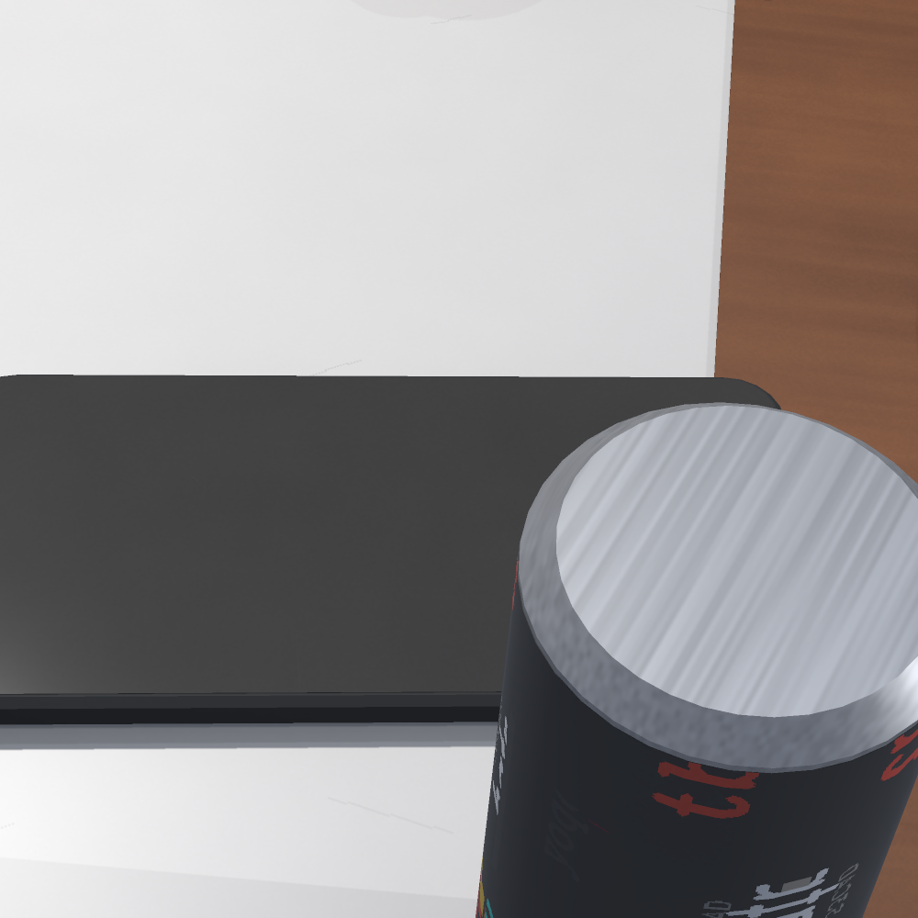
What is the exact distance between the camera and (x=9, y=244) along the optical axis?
47.5 cm

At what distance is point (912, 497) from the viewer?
0.269 m

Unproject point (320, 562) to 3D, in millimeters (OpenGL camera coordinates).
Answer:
(-25, -19, -415)

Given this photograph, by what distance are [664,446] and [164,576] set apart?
16.1 centimetres

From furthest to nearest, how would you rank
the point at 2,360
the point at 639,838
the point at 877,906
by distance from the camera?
1. the point at 2,360
2. the point at 877,906
3. the point at 639,838

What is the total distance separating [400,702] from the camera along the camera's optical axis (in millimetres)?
398

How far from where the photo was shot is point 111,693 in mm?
395

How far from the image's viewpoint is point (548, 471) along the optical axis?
431 mm

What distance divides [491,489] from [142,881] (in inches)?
3.92

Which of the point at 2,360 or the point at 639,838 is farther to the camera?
the point at 2,360

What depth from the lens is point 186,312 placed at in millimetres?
465

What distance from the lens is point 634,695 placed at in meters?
0.250

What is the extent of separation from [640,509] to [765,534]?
15 mm

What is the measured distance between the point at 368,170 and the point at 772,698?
10.51 inches

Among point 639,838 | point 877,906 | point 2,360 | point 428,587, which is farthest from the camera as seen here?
point 2,360

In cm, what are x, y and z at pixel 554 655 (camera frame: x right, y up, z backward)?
(1.1, -2.2, -25.6)

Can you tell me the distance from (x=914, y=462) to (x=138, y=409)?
0.152 meters

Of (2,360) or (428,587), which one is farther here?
(2,360)

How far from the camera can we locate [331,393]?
44.1 cm

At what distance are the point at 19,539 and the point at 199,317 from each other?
0.235 feet

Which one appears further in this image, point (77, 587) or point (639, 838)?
point (77, 587)

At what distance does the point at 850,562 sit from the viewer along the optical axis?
0.859ft

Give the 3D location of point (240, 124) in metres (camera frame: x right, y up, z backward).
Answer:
(-0.048, 0.074, -0.502)
